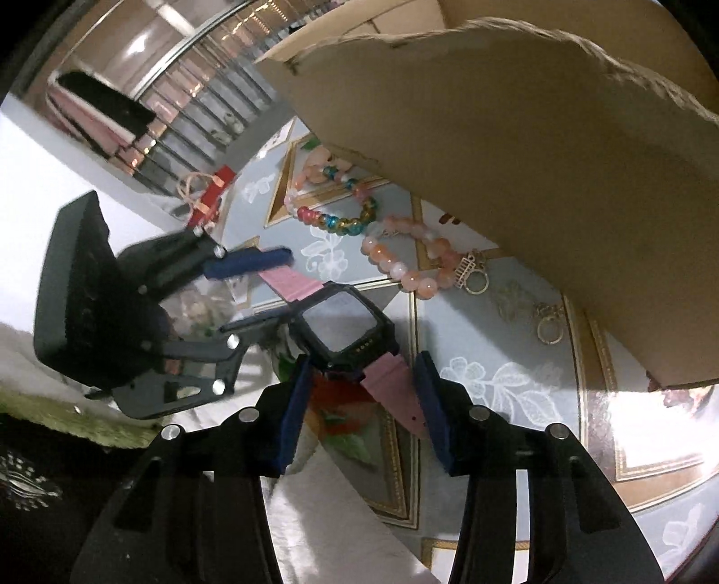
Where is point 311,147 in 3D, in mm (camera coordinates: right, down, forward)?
(-61, -162, 267)

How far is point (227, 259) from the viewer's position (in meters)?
0.170

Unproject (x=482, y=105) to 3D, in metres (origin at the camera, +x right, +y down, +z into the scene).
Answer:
(0.033, -0.055, 0.061)

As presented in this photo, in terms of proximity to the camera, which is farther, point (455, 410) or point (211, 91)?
point (211, 91)

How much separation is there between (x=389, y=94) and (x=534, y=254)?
9.6cm

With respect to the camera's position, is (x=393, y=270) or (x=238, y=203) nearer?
(x=393, y=270)

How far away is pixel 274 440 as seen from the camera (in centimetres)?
7.0

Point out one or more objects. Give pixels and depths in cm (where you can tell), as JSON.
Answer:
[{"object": "red gift box", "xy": [211, 198]}, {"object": "tall cardboard box", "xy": [517, 157], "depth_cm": 7.2}, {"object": "watch", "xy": [344, 330], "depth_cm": 13.6}]

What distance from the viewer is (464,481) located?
0.105 meters

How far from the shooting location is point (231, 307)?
0.779ft

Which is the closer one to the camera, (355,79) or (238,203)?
(355,79)

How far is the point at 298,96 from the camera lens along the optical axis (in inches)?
5.60

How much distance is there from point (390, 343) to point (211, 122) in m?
2.587

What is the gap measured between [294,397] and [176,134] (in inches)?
102.37

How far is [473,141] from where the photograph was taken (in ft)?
0.269

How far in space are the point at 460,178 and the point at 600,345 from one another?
0.104 m

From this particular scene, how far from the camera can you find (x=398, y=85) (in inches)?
3.05

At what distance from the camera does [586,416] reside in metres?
0.087
